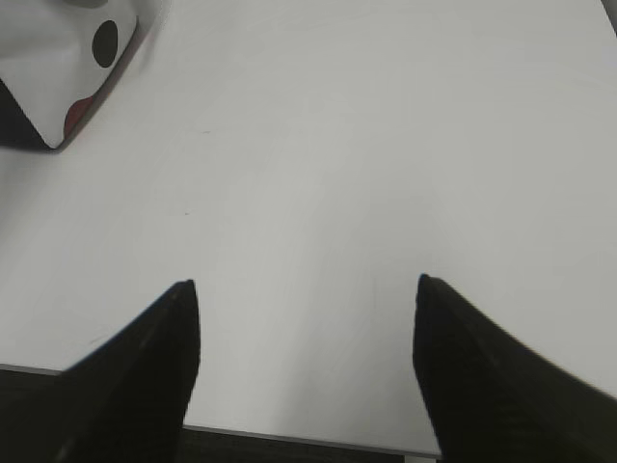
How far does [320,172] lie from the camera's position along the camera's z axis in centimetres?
43.0

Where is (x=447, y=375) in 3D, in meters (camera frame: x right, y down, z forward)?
(0.028, 0.034, 0.099)

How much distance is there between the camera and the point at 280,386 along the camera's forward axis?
1.064ft

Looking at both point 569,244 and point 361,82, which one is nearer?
point 569,244

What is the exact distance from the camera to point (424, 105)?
47.5cm

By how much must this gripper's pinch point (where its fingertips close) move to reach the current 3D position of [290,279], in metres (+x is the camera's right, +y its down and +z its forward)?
(-0.015, 0.026, 0.249)

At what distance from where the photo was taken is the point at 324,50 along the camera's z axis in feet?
1.741

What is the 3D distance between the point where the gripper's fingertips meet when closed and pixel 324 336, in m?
0.231

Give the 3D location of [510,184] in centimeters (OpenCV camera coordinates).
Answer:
(17.4, -2.5, 41.6)

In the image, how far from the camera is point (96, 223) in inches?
15.95

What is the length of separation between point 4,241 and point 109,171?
0.102m

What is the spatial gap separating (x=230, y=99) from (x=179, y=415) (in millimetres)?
420

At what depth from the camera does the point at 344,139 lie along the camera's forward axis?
1.484ft

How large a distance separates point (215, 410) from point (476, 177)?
286 millimetres

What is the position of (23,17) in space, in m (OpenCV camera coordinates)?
(-0.233, -0.159, 0.386)

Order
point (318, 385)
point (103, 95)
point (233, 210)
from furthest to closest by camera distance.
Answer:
1. point (103, 95)
2. point (233, 210)
3. point (318, 385)

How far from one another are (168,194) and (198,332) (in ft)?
1.054

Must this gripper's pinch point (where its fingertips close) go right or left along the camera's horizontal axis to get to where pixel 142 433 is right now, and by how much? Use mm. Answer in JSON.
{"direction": "left", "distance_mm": 28}

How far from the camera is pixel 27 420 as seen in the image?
6.5 cm

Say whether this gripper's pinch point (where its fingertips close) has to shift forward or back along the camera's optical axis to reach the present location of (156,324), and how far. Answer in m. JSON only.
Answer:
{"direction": "back", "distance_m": 0.027}

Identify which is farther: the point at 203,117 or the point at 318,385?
the point at 203,117

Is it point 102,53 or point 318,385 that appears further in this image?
point 102,53

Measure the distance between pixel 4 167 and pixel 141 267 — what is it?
0.184 meters

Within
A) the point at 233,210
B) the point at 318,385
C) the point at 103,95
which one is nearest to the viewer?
the point at 318,385

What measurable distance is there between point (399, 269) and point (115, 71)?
37.6 centimetres

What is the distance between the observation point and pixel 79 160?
0.447 m

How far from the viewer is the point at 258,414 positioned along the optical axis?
31.5 cm
